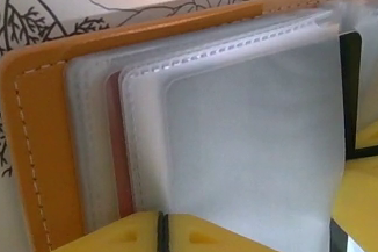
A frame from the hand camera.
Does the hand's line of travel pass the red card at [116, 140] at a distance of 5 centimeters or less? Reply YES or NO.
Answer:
YES
